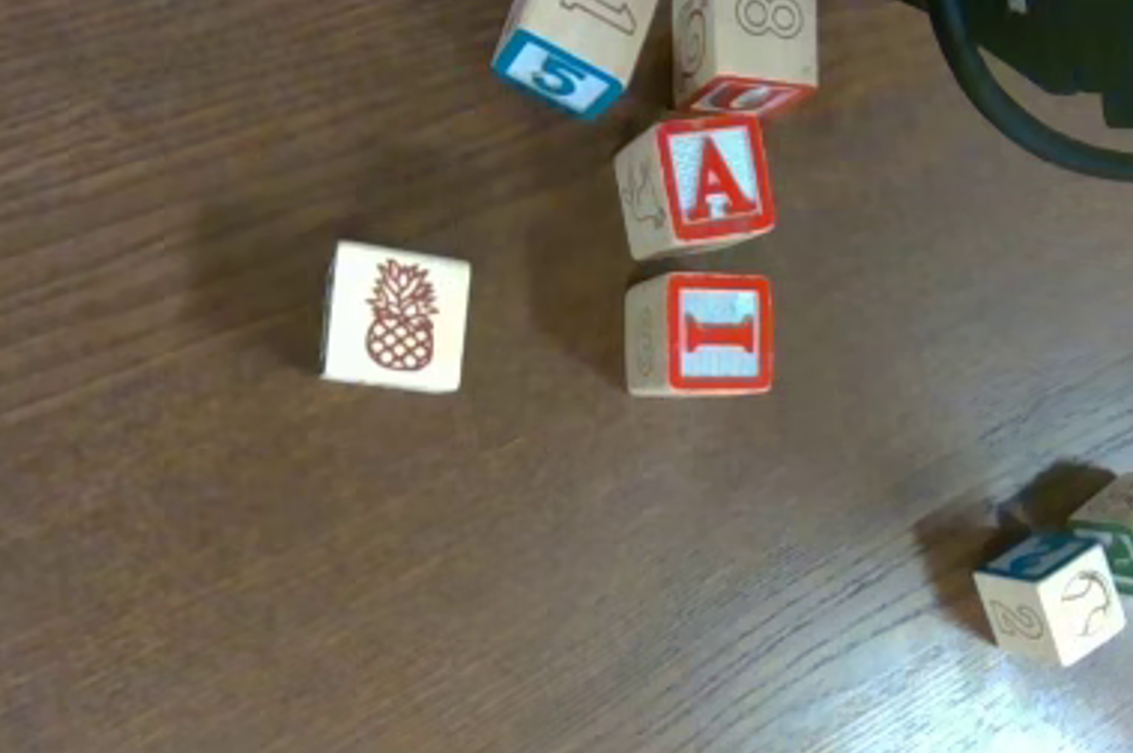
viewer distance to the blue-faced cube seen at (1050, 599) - 0.295 m.
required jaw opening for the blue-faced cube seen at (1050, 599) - 0.040 m.
